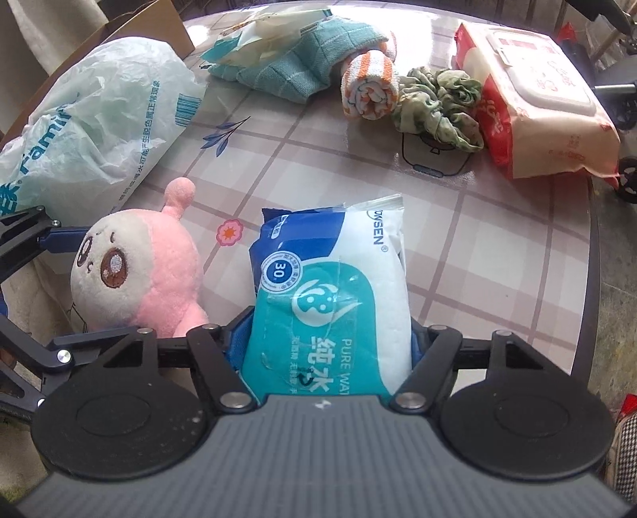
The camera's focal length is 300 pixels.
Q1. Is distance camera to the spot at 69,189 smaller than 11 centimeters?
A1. no

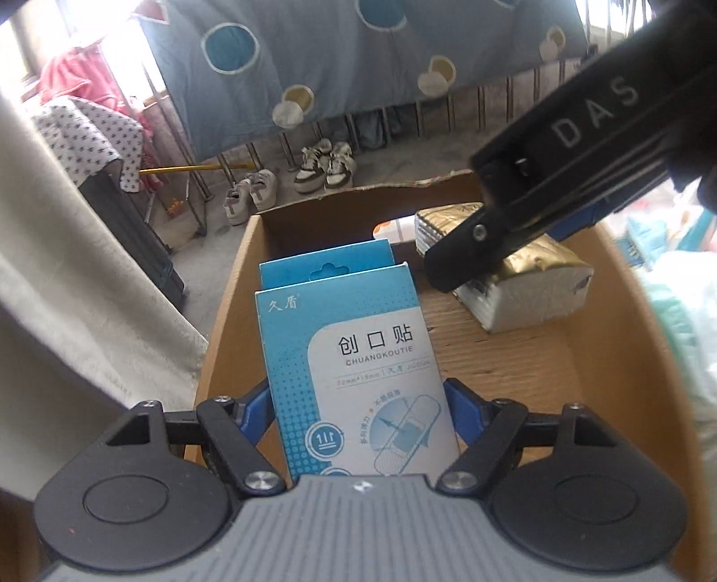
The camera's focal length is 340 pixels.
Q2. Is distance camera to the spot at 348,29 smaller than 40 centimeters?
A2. no

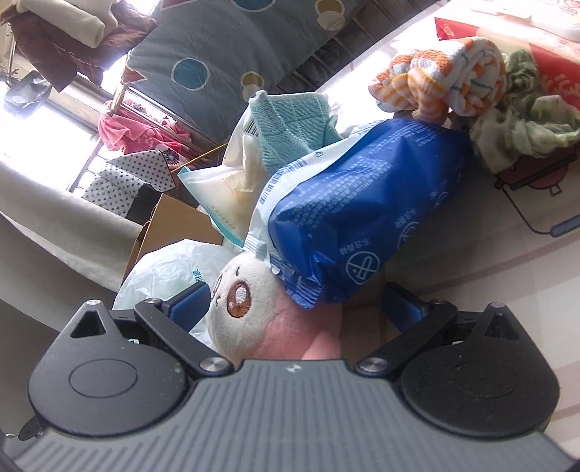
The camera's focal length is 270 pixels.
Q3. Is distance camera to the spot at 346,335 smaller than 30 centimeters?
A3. yes

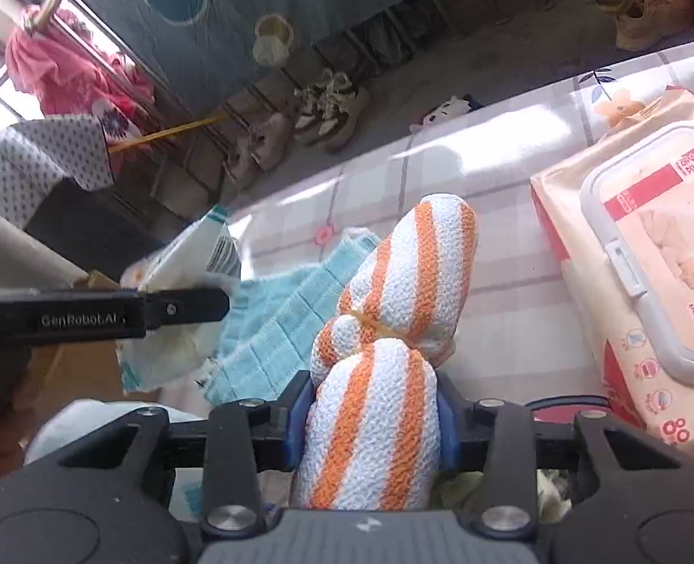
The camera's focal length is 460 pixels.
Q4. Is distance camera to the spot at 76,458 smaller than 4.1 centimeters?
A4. no

